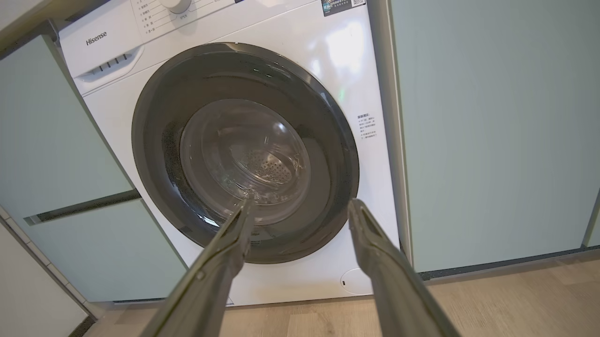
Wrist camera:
[INFO] point (143, 194) farther than point (153, 120) by: 11.3 cm
[INFO] closer one (point (179, 257), point (423, 113)): Point (423, 113)
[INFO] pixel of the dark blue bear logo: Can't see any dark blue bear logo
